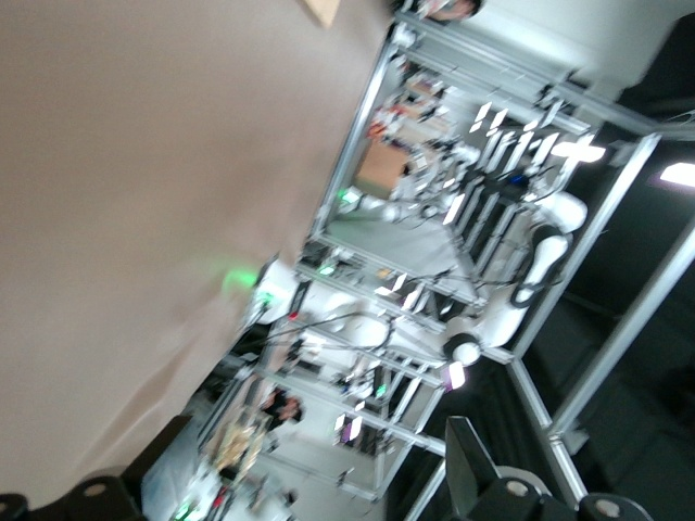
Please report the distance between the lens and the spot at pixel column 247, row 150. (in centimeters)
70.9 centimeters
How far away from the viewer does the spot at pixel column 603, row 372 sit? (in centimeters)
145.6 centimeters
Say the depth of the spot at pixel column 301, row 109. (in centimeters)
94.4 centimeters
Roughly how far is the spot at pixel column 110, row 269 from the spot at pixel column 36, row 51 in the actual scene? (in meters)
0.241 meters
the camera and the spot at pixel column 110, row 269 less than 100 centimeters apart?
Yes
